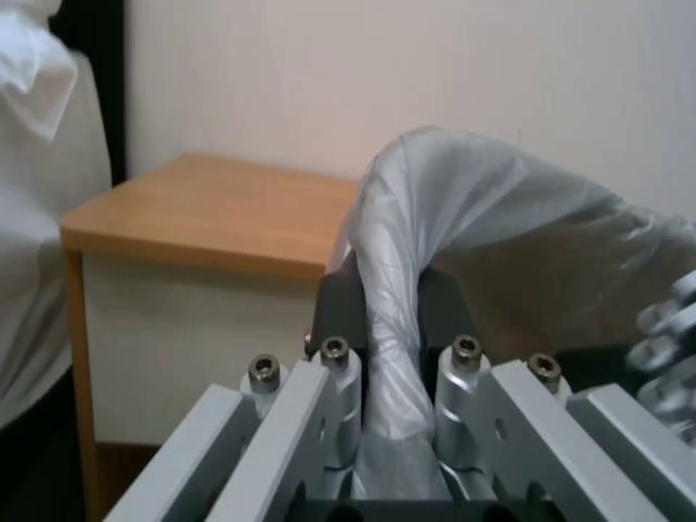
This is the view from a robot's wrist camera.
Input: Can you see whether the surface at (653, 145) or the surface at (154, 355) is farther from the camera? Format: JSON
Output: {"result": "surface at (653, 145)"}
